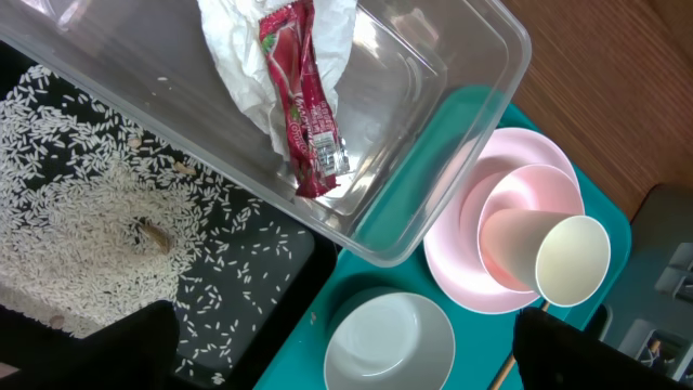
Q: How far is the cup at (547, 245) laterally from where the fingertips are? Roughly is fine. Reply in plain English.
A: 6 inches to the right.
Q: Robot: what's my move to the bowl at (391, 347) in my own frame, on all axes? Roughly is fine. Reply in plain English.
A: Go 2 inches to the right, 8 inches down and 7 inches forward.
Q: Relative to the gripper, how far over to the left or right is the red sauce packet at (316, 153)? Roughly is fine. Reply in plain English.
A: Approximately 1 inch to the left.
Q: how much further forward from the jaw tips to the red sauce packet at (316, 153)
Roughly is fine. Reply in plain English.
A: Roughly 7 inches ahead of the tips.
